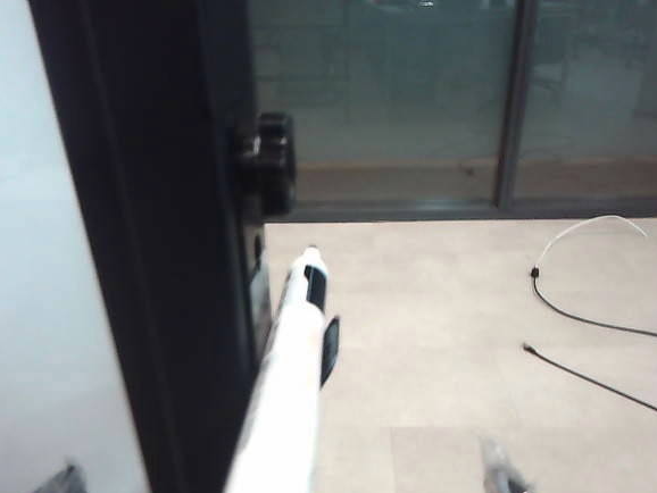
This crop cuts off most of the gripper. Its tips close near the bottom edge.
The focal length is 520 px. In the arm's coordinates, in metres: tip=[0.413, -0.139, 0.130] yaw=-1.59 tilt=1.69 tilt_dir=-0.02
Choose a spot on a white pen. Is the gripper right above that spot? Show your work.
White pen: pixel (284, 398)
Spot straight below the gripper: (283, 472)
Offset right in the image ~ -0.002 m
Offset up in the image ~ 0.019 m
Image right, in the arm's axes = (cos(yaw), sin(yaw)) = (cos(-1.59), sin(-1.59)) = (-0.019, -1.000)
Image up, in the arm's axes = (-sin(yaw), cos(yaw)) = (1.000, -0.019)
Move = offset right * image right + offset up * image up = -0.002 * (-0.019, -1.000) + 0.019 * (1.000, -0.019) = (0.019, 0.002) m
Target = tip + move = (0.413, -0.139) + (0.019, 0.002) = (0.432, -0.137) m
Length of the move = sqrt(0.019**2 + 0.002**2) = 0.019 m
Lined up (within 0.02 m)? 0.019 < 0.02, so yes
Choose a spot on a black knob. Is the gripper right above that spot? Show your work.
Black knob: pixel (267, 159)
Spot straight below the gripper: (283, 472)
Offset right in the image ~ -0.005 m
Offset up in the image ~ 0.036 m
Image right, in the arm's axes = (cos(yaw), sin(yaw)) = (cos(-1.59), sin(-1.59)) = (-0.019, -1.000)
Image up, in the arm's axes = (-sin(yaw), cos(yaw)) = (1.000, -0.019)
Move = offset right * image right + offset up * image up = -0.005 * (-0.019, -1.000) + 0.036 * (1.000, -0.019) = (0.036, 0.004) m
Target = tip + move = (0.413, -0.139) + (0.036, 0.004) = (0.449, -0.135) m
Length of the move = sqrt(0.036**2 + 0.004**2) = 0.036 m
Lined up (within 0.02 m)? 0.036 >= 0.02, so no
